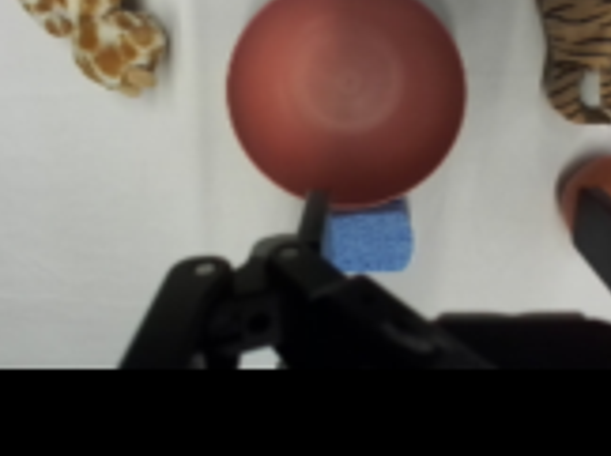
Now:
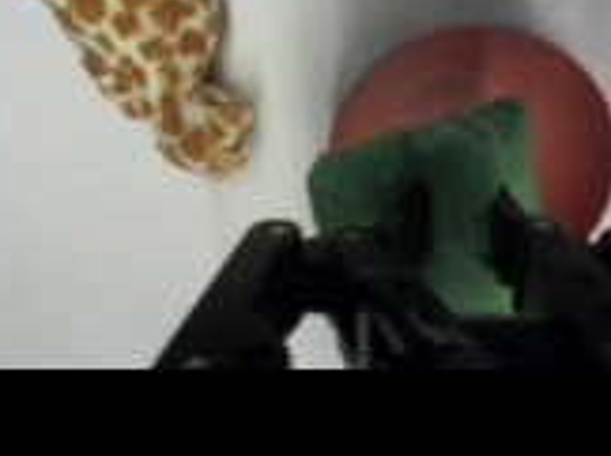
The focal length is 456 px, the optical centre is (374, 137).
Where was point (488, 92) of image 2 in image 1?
[374, 39]
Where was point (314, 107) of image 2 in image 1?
[225, 41]
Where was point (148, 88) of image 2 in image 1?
[68, 7]
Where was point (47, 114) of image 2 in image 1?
out of view
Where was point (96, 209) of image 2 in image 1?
[18, 119]
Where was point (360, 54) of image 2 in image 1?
out of view
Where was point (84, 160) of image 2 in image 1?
[8, 73]
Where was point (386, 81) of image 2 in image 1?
[285, 20]
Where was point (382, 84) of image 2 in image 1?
[281, 23]
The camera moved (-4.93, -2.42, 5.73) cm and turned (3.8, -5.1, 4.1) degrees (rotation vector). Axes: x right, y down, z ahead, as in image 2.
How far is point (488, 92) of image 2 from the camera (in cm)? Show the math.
Same point in image 1: (374, 39)
Lens distortion: small
With the camera's turn undone = (374, 39) rotated by (-3.8, 5.1, -4.1) degrees = (409, 69)
Shift in x = 409 - 488 = -79 px
Pixels from centre = 409 - 374 = 35 px
Depth = (focal length * move right - pixels from centre * move ahead) / shift = (456 * (-4.93) - 35 * 5.73) / (-79) = (-2248.08 - 200.55) / (-79) = -2448.63 / (-79) = 31.0 cm
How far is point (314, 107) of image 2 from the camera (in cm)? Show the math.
Same point in image 1: (225, 41)
Lens distortion: small
With the camera's turn undone = (225, 41) rotated by (-3.8, 5.1, -4.1) degrees = (265, 83)
Shift in x = 265 - 314 = -49 px
Pixels from centre = 265 - 374 = -109 px
Depth = (focal length * move right - pixels from centre * move ahead) / shift = (456 * (-4.93) - (-109) * 5.73) / (-49) = (-2248.08 - (-624.57)) / (-49) = -1623.51 / (-49) = 33.1 cm
